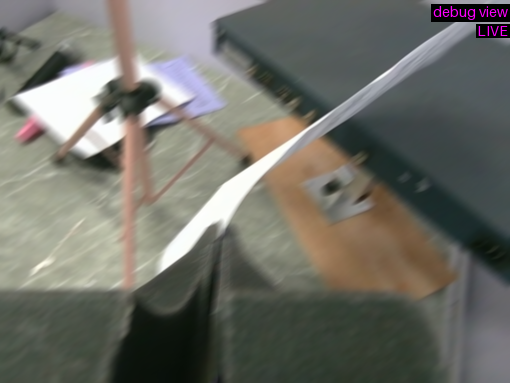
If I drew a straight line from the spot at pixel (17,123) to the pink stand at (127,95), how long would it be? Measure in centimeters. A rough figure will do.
44 centimeters

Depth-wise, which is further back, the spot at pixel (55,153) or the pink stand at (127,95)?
the spot at pixel (55,153)

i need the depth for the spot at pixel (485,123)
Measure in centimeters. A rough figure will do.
35 centimeters

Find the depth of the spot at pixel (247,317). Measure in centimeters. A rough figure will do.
3 centimeters

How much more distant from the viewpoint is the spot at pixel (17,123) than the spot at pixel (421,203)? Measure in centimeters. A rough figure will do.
35 centimeters

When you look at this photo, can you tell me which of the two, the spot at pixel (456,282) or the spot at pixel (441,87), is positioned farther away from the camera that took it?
the spot at pixel (456,282)

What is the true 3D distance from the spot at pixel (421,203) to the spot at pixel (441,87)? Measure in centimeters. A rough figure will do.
15 centimeters

